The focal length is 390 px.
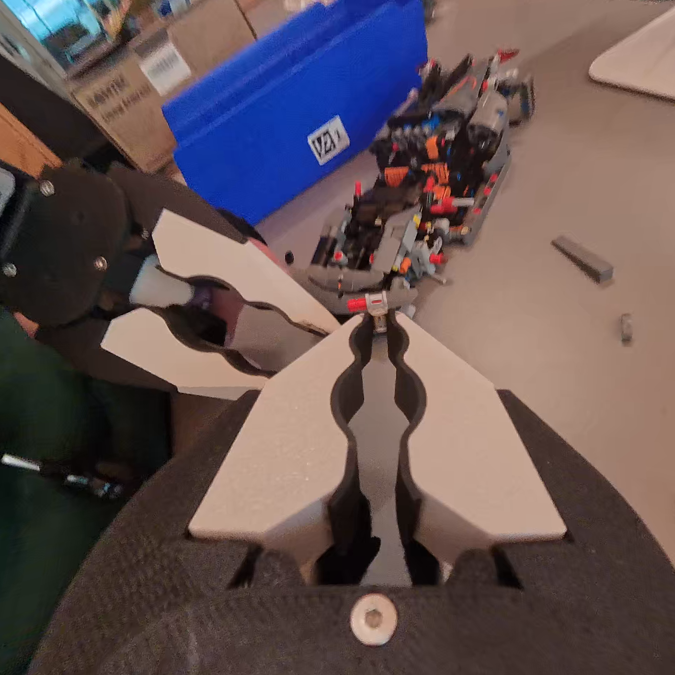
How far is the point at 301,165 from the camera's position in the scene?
43.2 centimetres

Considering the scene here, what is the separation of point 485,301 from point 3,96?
1.35m

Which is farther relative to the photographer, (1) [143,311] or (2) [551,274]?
(2) [551,274]

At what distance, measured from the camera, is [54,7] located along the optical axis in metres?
4.90

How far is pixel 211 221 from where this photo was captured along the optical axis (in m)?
0.18

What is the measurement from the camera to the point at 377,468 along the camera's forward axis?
0.701ft

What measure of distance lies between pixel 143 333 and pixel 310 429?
0.13 metres

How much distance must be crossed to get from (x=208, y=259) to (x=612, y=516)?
0.17 metres

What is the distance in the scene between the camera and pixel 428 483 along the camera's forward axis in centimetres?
6.9

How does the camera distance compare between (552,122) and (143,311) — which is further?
(552,122)

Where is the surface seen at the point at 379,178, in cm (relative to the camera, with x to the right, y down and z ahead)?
(4.2, -14.7, 36.5)

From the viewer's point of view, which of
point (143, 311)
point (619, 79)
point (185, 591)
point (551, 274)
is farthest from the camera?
point (619, 79)

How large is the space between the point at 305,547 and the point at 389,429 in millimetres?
161

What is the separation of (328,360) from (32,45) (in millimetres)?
6538

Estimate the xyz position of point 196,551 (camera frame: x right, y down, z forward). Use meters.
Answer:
(-0.022, 0.034, 0.062)

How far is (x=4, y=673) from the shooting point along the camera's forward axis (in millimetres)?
176

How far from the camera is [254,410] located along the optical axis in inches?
3.54

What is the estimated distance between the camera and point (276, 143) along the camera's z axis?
40.7cm

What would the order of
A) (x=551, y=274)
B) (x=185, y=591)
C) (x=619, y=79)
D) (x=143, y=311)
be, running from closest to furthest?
(x=185, y=591) → (x=143, y=311) → (x=551, y=274) → (x=619, y=79)

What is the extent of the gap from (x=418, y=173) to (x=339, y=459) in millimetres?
274

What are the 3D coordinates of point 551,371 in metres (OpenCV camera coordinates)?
(0.117, 0.019, 0.198)

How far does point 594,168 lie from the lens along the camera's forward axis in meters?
0.27
